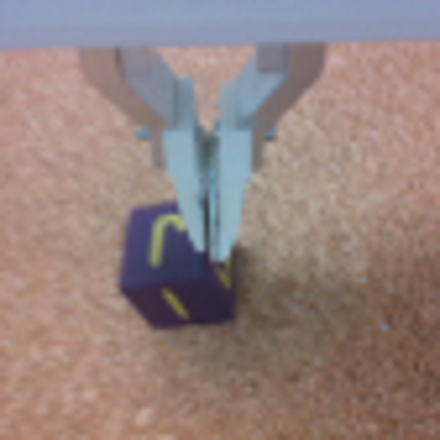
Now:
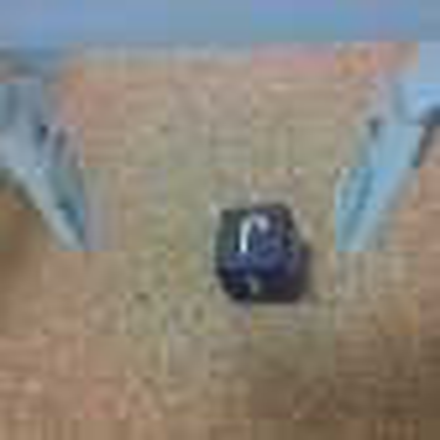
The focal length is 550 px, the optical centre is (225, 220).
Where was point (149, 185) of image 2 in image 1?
[53, 191]
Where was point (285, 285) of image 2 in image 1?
[216, 302]
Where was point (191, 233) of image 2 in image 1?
[103, 244]
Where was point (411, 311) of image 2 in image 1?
[378, 325]
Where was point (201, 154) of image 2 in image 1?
[116, 149]
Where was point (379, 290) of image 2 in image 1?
[337, 299]
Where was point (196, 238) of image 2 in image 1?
[109, 250]
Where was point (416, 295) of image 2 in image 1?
[383, 302]
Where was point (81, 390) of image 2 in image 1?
out of view
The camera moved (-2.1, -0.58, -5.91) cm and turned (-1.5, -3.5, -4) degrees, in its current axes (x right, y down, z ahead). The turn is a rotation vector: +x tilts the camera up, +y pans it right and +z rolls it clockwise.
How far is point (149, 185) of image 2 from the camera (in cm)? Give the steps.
Same point in image 1: (53, 191)
Lens distortion: small
Corrected for the turn = (53, 191) rotated by (1.5, 3.5, 4) degrees = (92, 167)
Shift in x = 92 - 149 = -57 px
Pixels from centre = 92 - 225 = -133 px
Depth = (focal length * move right - pixels from centre * move ahead) / shift = (550 * (-2.1) - (-133) * (-5.91)) / (-57) = (-1155 - 786.03) / (-57) = -1941.03 / (-57) = 34.1 cm
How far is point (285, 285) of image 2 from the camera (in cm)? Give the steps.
Same point in image 1: (216, 302)
Lens distortion: small
Corrected for the turn = (216, 302) rotated by (1.5, 3.5, 4) degrees = (244, 288)
Shift in x = 244 - 285 = -41 px
Pixels from centre = 244 - 225 = 19 px
Depth = (focal length * move right - pixels from centre * move ahead) / shift = (550 * (-2.1) - 19 * (-5.91)) / (-41) = (-1155 - (-112.29)) / (-41) = -1042.71 / (-41) = 25.4 cm
